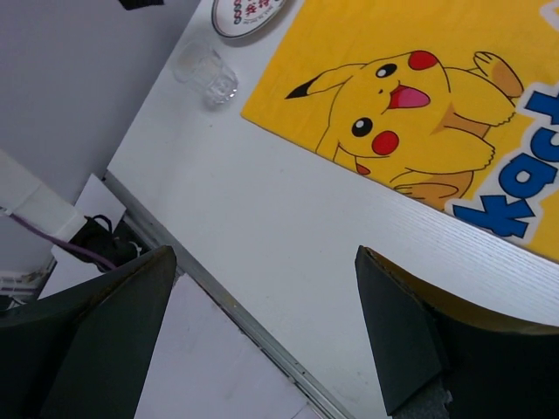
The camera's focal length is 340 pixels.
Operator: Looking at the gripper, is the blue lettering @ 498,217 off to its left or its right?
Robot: Right.
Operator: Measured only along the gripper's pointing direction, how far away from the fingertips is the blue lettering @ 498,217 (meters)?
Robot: About 0.146m along the axis.
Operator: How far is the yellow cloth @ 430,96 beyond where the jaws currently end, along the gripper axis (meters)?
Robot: Roughly 0.311m.
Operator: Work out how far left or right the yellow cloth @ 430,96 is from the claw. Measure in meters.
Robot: Should be 0.196m to the right.
